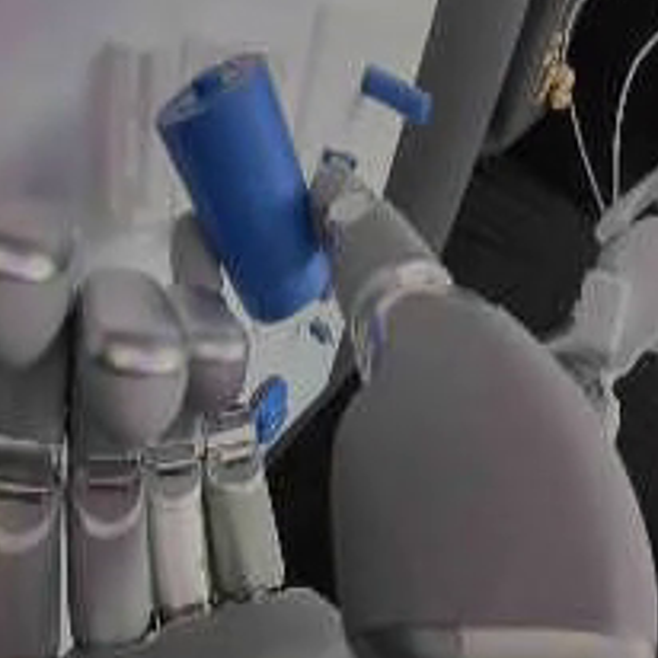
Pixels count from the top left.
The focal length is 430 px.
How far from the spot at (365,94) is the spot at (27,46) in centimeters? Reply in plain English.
Close to 19.3 centimetres.

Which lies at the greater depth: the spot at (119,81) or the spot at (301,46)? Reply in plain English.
The more distant is the spot at (301,46).

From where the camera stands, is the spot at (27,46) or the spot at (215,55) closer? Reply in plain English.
The spot at (27,46).

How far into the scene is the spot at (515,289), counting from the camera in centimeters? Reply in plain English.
About 192.4 centimetres.

